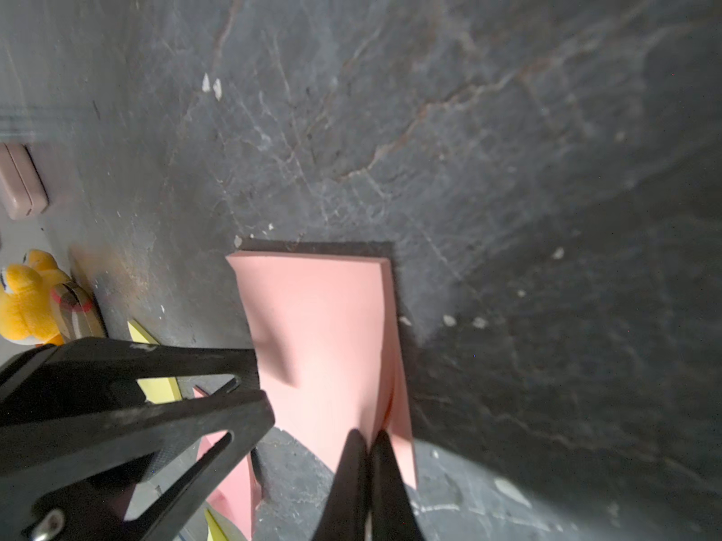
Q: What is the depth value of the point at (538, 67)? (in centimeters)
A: 5.0
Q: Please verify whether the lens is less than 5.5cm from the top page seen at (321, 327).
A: no
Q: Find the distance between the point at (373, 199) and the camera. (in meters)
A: 0.080
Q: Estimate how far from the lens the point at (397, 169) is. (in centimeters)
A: 7.3
